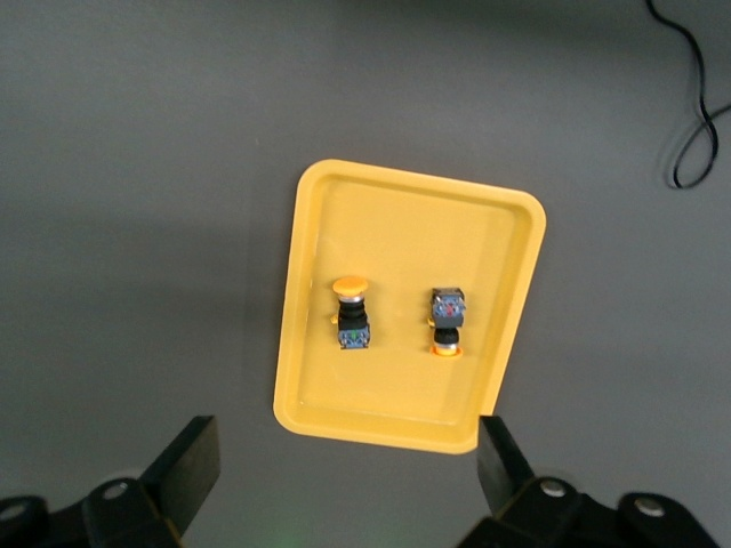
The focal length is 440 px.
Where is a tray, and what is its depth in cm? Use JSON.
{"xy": [400, 228], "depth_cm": 49.9}
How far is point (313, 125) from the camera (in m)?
0.467
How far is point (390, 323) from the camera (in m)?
0.534
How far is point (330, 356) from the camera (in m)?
0.547
